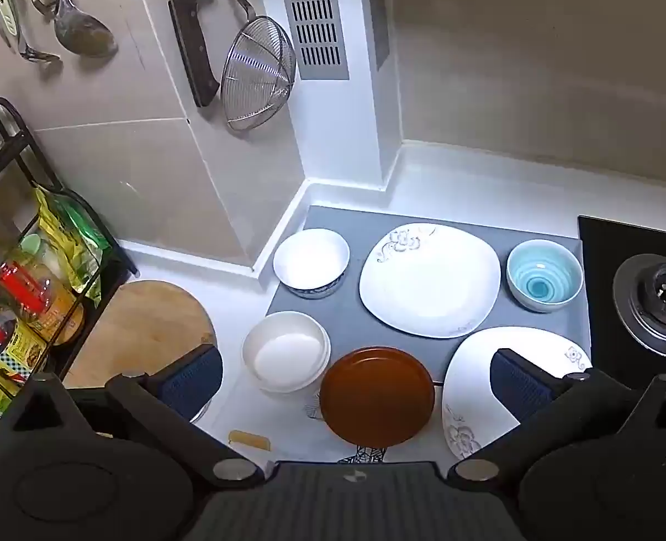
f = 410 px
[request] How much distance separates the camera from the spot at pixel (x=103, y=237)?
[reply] Maybe 65.2 cm.
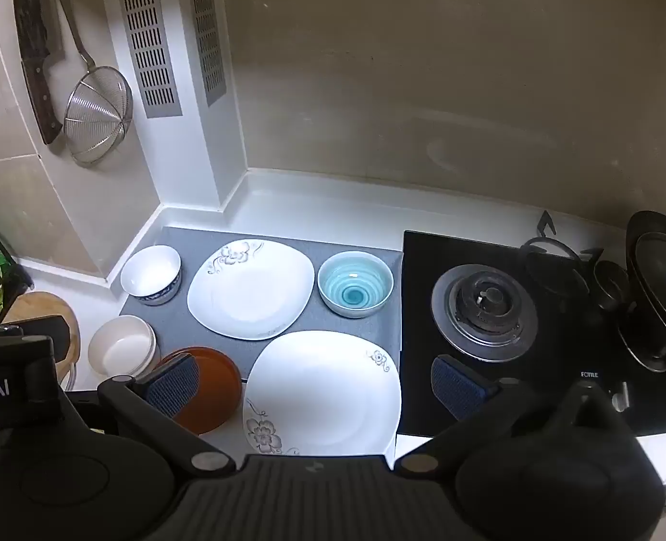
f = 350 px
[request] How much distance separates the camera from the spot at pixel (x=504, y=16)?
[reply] Maybe 43.6 cm.
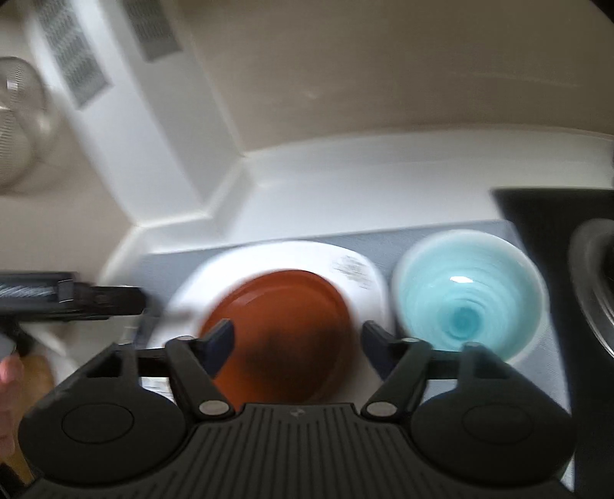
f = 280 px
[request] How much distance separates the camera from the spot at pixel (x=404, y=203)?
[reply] Maybe 33.4 cm.
